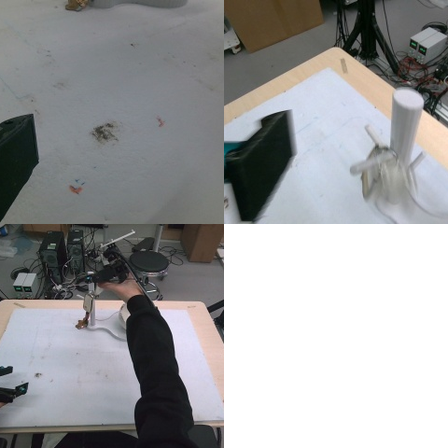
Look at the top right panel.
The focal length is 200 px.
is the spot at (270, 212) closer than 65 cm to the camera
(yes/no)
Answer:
Yes
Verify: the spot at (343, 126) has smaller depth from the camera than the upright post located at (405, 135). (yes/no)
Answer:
No
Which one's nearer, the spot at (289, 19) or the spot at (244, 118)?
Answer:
The spot at (244, 118)
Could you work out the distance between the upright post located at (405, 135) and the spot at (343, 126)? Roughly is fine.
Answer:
29 cm
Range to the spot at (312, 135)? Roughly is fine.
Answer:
43 cm
